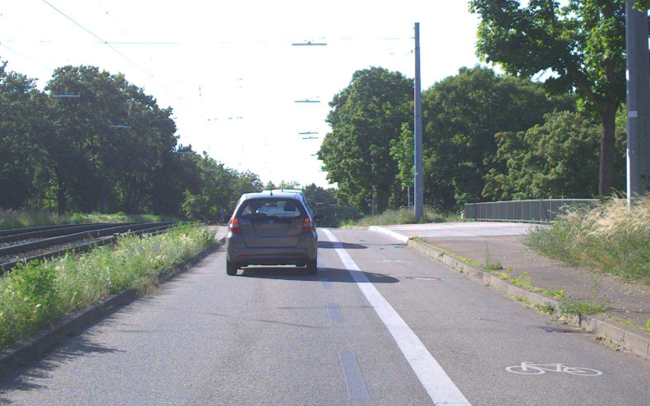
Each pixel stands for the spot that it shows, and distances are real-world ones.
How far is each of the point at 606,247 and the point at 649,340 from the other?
37.3 feet

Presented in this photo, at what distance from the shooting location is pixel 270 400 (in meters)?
10.4

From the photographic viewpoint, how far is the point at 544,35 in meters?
28.8

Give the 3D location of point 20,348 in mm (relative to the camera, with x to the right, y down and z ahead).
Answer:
(-2618, 1247, 12314)

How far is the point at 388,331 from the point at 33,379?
16.6ft

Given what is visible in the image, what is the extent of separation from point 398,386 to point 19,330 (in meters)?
3.38

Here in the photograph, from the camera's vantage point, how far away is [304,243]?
987 inches

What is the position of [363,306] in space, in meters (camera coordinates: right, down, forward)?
(0.51, 1.37, 18.93)

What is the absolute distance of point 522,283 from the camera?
22437mm

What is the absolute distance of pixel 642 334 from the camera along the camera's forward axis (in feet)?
46.6

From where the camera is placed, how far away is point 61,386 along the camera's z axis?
11.1 metres

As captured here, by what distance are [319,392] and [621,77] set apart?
66.6 ft

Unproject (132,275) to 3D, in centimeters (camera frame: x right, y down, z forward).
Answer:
(-266, 99, 1975)

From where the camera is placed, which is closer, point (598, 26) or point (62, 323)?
point (62, 323)

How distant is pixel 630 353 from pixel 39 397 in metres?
6.11

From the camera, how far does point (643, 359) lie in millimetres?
13482

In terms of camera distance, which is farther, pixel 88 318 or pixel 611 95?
pixel 611 95

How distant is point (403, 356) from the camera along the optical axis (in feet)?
43.3

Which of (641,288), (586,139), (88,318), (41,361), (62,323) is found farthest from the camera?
(586,139)

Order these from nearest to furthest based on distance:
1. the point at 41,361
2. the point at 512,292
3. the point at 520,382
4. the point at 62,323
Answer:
the point at 520,382, the point at 41,361, the point at 62,323, the point at 512,292

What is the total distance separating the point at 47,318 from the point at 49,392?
104 inches

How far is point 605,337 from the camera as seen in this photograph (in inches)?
610

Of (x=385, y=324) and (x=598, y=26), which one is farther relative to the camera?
(x=598, y=26)
